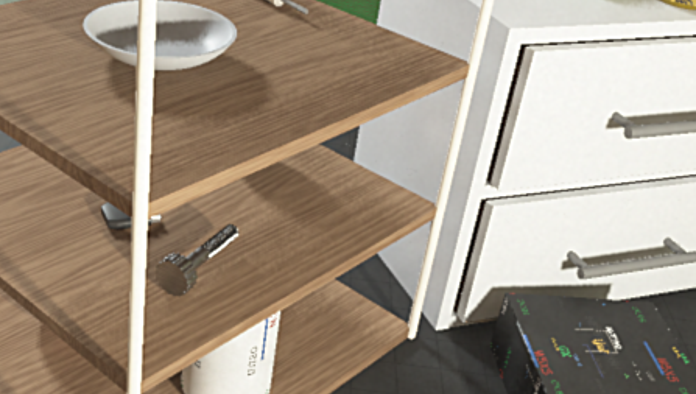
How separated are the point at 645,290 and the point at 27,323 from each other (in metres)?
0.608

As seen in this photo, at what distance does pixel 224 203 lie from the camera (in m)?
0.783

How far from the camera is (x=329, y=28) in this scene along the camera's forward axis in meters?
0.786

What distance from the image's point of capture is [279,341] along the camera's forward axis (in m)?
0.849

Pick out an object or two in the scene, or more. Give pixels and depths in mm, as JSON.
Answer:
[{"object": "bowl", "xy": [170, 35], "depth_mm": 719}, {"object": "bolt", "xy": [182, 270], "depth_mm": 654}]

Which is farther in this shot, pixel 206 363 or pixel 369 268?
pixel 369 268

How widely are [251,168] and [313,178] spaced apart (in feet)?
0.838

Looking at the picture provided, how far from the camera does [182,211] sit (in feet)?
2.505

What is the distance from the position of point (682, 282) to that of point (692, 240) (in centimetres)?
5.5

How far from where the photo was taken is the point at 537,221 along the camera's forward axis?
2.872ft

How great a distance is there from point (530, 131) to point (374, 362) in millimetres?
245

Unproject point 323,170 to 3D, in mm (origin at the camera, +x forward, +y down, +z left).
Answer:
(854, -24, 23)

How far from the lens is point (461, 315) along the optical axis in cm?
90.9

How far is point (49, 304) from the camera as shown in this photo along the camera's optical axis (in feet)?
2.096

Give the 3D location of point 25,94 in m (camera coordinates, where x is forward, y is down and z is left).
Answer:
(0.612, -0.068, 0.214)

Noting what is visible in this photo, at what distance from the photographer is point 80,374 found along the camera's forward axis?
0.773m
